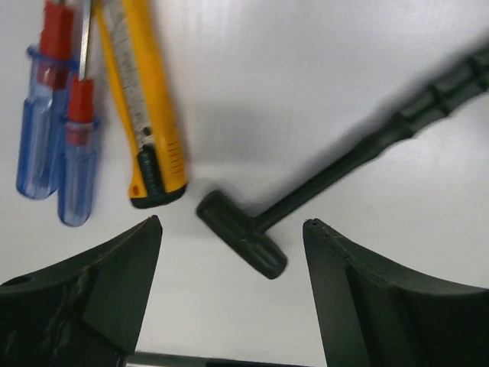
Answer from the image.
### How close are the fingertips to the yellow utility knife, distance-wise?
7.8 cm

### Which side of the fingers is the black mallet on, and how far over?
6.4 cm to the right

